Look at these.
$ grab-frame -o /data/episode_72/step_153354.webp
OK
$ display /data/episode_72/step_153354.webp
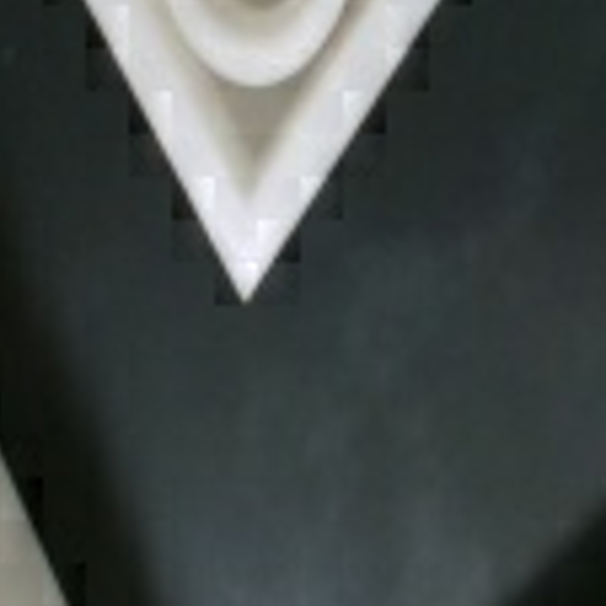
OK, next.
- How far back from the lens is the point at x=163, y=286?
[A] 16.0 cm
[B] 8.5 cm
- A
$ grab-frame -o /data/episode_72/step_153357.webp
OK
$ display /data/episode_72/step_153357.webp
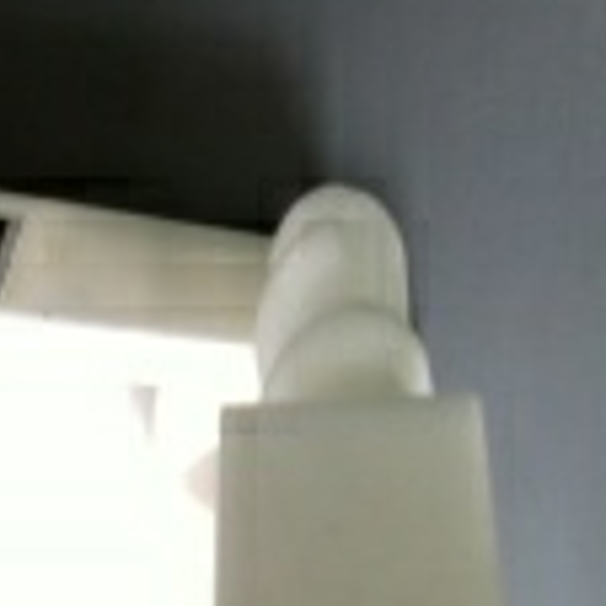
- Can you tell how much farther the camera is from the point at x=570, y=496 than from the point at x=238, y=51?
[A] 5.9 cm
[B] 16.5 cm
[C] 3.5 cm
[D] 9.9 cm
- C
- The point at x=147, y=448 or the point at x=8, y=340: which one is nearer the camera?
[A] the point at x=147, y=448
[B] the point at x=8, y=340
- B
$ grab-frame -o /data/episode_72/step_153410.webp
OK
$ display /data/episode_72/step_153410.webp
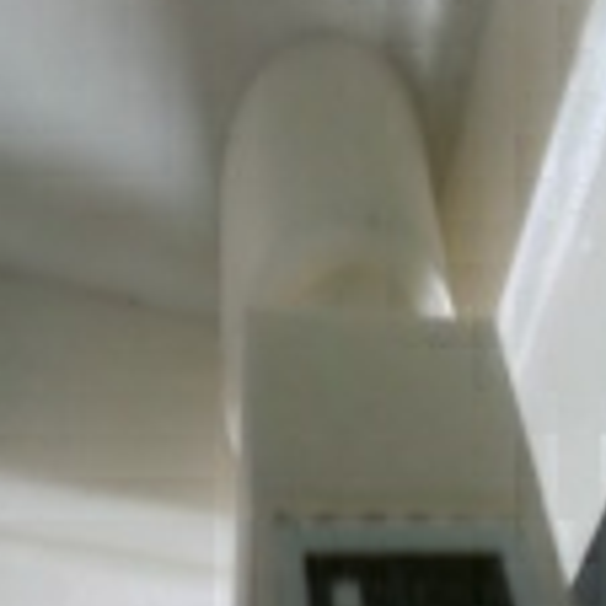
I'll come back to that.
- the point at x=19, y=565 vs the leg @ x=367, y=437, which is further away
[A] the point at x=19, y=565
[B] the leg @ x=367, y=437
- A
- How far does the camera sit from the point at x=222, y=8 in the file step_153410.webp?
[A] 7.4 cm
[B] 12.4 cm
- B
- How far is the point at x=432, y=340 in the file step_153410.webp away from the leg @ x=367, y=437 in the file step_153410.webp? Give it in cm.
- 1.1 cm
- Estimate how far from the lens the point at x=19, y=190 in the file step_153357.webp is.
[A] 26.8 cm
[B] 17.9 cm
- B
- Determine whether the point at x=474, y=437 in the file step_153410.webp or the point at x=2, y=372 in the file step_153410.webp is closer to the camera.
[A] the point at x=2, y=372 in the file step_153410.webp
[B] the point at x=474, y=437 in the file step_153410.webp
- B
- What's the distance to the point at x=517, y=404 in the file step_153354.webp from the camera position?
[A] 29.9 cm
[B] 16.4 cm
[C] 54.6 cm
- B
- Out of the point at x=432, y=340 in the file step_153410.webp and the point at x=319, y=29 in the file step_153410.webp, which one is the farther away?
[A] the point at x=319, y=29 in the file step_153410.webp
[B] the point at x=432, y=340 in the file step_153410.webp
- A
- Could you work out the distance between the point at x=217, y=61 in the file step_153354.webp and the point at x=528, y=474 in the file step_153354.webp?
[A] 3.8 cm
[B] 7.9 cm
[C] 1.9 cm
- B
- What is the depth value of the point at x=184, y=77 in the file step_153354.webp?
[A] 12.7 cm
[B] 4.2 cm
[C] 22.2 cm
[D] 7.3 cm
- A
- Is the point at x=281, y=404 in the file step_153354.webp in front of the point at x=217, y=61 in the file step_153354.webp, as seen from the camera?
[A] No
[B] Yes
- A
